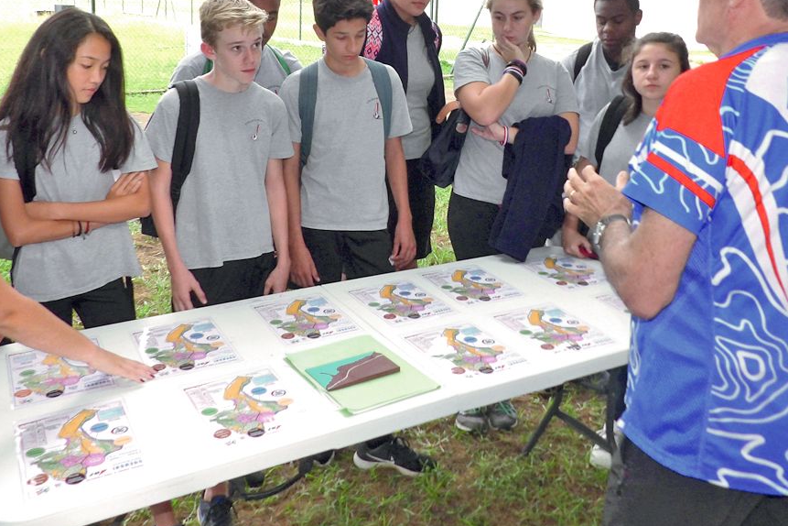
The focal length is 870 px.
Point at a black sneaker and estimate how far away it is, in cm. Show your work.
Position in the image: (393, 457)
Edges: (353, 454), (435, 464)
Apparent size = sqrt((435 - 353)^2 + (464 - 454)^2) = 83 px
Actual size: about 25.6 cm
Depth = focal length * actual size / apparent size = 870 * 25.6 / 83 = 268.3 cm
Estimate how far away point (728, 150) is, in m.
1.380
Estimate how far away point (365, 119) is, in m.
2.639
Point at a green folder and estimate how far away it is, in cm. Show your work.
Position in the image: (364, 389)
Edges: (286, 356), (437, 388)
Apparent size = sqrt((437 - 286)^2 + (388 - 356)^2) = 154 px
Actual size: about 32.4 cm
Depth = focal length * actual size / apparent size = 870 * 32.4 / 154 = 183.0 cm
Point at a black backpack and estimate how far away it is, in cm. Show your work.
Position in the image: (180, 147)
Edges: (156, 236), (195, 81)
Apparent size = sqrt((195 - 156)^2 + (236 - 81)^2) = 160 px
Actual size: about 43.7 cm
Depth = focal length * actual size / apparent size = 870 * 43.7 / 160 = 237.6 cm
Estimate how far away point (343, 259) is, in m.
2.692
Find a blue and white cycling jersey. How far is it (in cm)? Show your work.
Position in the image: (754, 267)
Edges: (731, 487), (777, 36)
Apparent size = sqrt((777 - 731)^2 + (487 - 36)^2) = 453 px
Actual size: about 73.5 cm
Depth = focal length * actual size / apparent size = 870 * 73.5 / 453 = 141.2 cm
